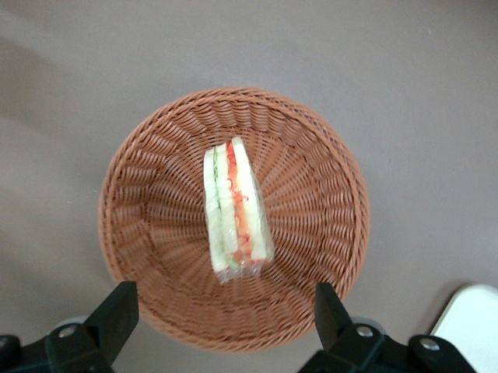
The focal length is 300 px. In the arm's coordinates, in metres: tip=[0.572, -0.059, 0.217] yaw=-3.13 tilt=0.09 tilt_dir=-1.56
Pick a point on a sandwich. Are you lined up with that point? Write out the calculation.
Sandwich: pixel (236, 209)
Spot straight below the gripper: (236, 244)
Offset right in the picture ~ 0.000 m
Offset up in the picture ~ 0.028 m
Picture right, in the arm's axes = (cos(yaw), sin(yaw)) = (cos(-3.13), sin(-3.13)) = (-1.000, -0.012)
Picture up, in the arm's axes = (-sin(yaw), cos(yaw)) = (0.012, -1.000)
Move = offset right * picture right + offset up * picture up = 0.000 * (-1.000, -0.012) + 0.028 * (0.012, -1.000) = (0.000, -0.028) m
Goal = tip + move = (0.572, -0.059) + (0.000, -0.028) = (0.572, -0.087) m
Distance to move = sqrt(0.000**2 + (-0.028)**2) = 0.028 m
Lined up (within 0.02 m)? 0.028 >= 0.02, so no
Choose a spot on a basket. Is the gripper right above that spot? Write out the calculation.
Basket: pixel (311, 172)
Spot straight below the gripper: (236, 244)
Offset right in the picture ~ 0.086 m
Offset up in the picture ~ 0.058 m
Picture right, in the arm's axes = (cos(yaw), sin(yaw)) = (cos(-3.13), sin(-3.13)) = (-1.000, -0.012)
Picture up, in the arm's axes = (-sin(yaw), cos(yaw)) = (0.012, -1.000)
Move = offset right * picture right + offset up * picture up = 0.086 * (-1.000, -0.012) + 0.058 * (0.012, -1.000) = (-0.085, -0.059) m
Goal = tip + move = (0.572, -0.059) + (-0.085, -0.059) = (0.487, -0.118) m
Distance to move = sqrt((-0.085)**2 + (-0.059)**2) = 0.103 m
Lined up (within 0.02 m)? 0.103 >= 0.02, so no
